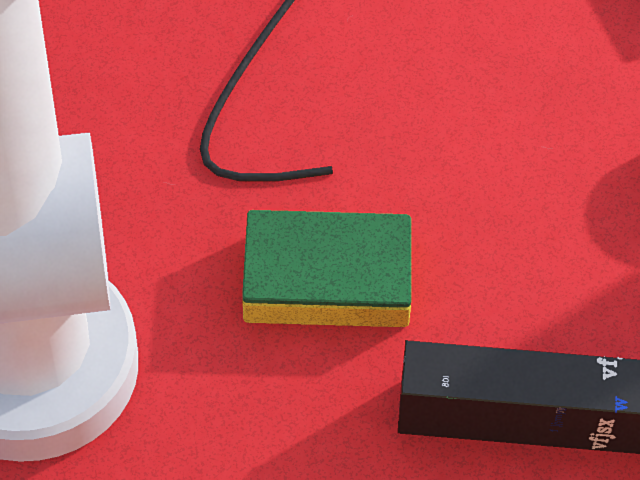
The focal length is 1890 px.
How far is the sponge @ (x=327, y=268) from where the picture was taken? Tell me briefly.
The sponge @ (x=327, y=268) sits about 1.19 m away.
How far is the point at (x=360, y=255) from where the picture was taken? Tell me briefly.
The point at (x=360, y=255) sits about 1.20 m away.
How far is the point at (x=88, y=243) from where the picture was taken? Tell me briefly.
The point at (x=88, y=243) sits about 1.01 m away.
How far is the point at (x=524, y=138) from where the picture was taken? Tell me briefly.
The point at (x=524, y=138) sits about 1.29 m away.
